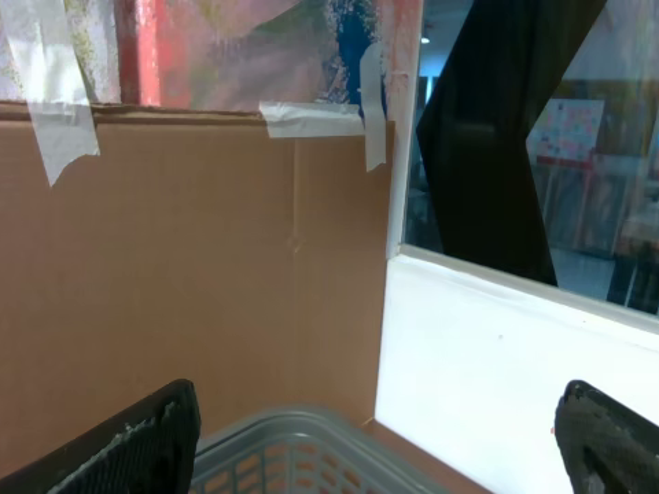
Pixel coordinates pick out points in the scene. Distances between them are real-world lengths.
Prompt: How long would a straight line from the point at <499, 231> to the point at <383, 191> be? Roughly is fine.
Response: ~8 inches

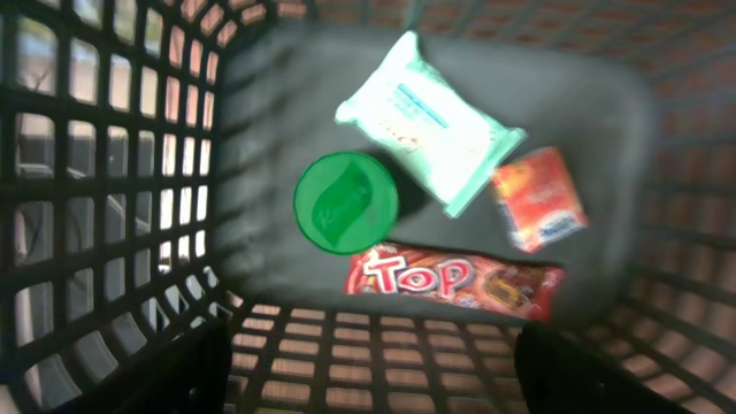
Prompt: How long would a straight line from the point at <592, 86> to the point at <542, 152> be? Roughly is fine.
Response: ~3 inches

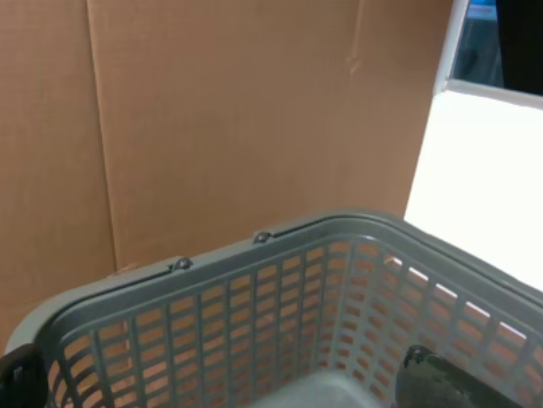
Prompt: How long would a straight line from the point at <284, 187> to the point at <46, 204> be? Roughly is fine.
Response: ~13 inches

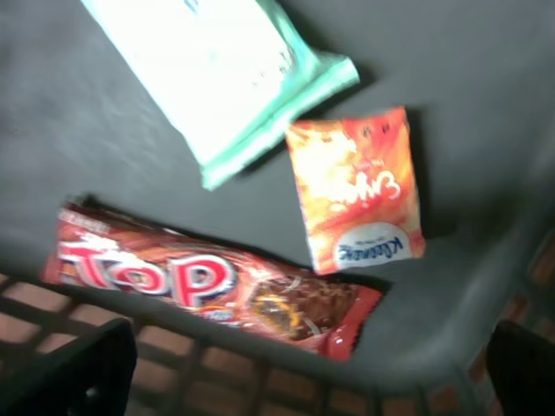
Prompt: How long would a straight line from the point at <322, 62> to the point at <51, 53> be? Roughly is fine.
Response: ~5 inches

